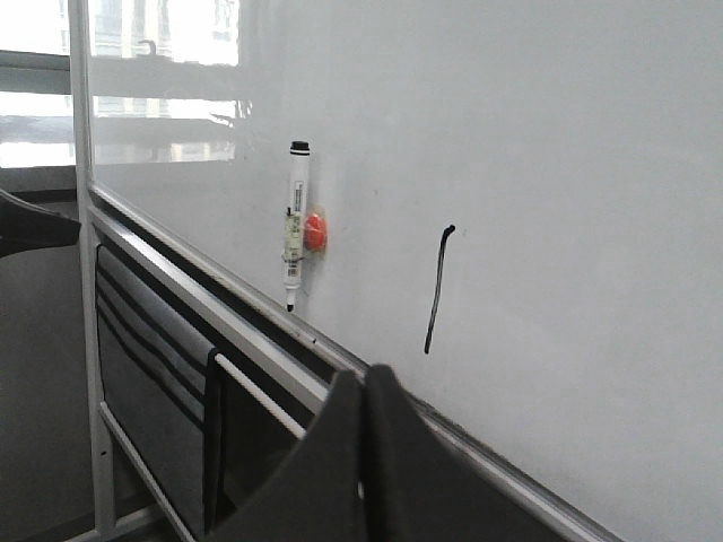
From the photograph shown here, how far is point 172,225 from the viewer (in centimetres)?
66.4

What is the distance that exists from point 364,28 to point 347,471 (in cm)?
34.3

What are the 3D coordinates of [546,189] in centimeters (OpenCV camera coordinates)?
(9.1, -3.5, 28.1)

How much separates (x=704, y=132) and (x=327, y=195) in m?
0.26

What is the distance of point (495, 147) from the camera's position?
30.0 cm

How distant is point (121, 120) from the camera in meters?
0.74

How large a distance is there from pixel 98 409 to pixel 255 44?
2.740 ft

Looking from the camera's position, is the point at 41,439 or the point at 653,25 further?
the point at 41,439

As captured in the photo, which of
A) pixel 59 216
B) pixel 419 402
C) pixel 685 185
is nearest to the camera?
pixel 685 185

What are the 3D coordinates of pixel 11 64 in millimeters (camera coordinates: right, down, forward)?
(-564, -309, 887)

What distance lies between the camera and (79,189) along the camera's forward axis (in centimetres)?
89.7

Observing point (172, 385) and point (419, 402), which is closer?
point (419, 402)

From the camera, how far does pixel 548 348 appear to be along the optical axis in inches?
11.48

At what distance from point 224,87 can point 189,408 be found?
387 millimetres

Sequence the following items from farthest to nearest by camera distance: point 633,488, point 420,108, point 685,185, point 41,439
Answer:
point 41,439, point 420,108, point 633,488, point 685,185

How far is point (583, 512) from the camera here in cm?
29.1

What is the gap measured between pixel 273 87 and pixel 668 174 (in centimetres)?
31.7

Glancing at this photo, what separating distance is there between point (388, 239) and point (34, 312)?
81.4 centimetres

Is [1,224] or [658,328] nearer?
[658,328]

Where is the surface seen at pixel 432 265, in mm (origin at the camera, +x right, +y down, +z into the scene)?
(41, 4, 346)

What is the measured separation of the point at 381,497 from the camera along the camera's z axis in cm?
7.6

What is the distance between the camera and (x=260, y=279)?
0.52 metres

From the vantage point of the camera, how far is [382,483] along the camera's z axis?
0.253 feet
